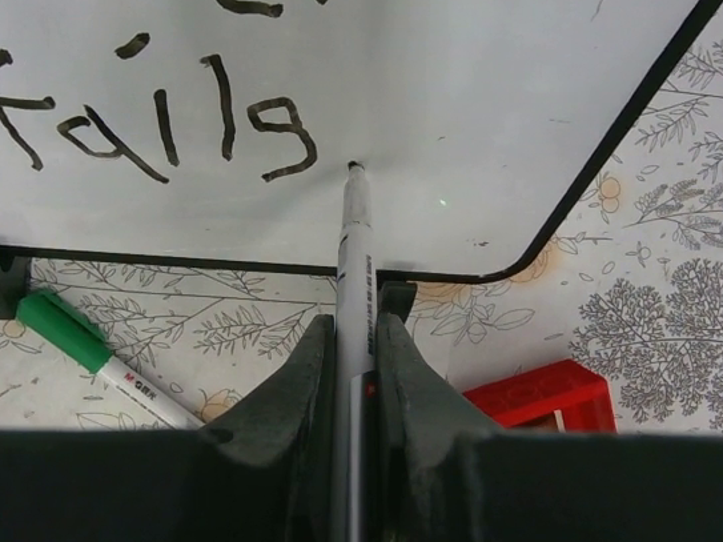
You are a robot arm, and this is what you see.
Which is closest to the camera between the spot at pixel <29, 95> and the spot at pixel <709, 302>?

spot at pixel <29, 95>

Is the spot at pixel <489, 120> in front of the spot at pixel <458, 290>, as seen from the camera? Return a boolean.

True

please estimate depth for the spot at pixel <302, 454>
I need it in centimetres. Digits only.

7.0

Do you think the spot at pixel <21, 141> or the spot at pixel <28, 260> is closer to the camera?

spot at pixel <21, 141>

